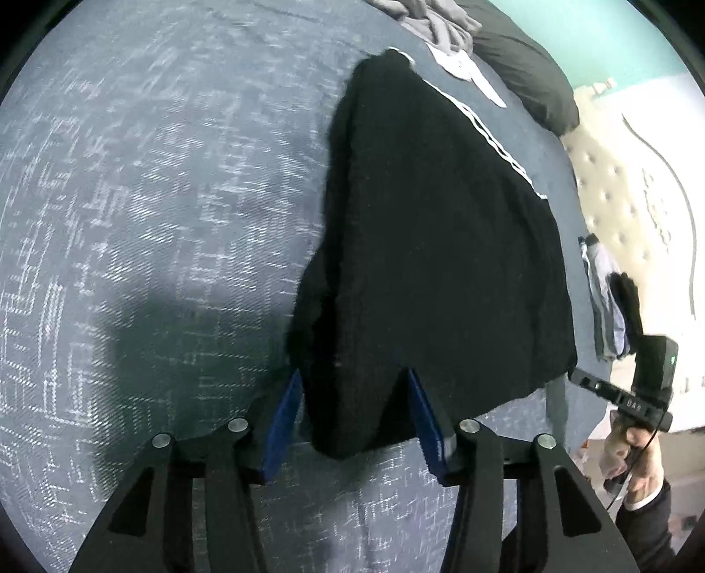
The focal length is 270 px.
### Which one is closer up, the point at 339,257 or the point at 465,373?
the point at 339,257

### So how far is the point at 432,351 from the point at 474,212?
4.9 inches

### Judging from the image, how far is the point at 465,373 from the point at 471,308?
1.8 inches

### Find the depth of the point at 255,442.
2.7 inches

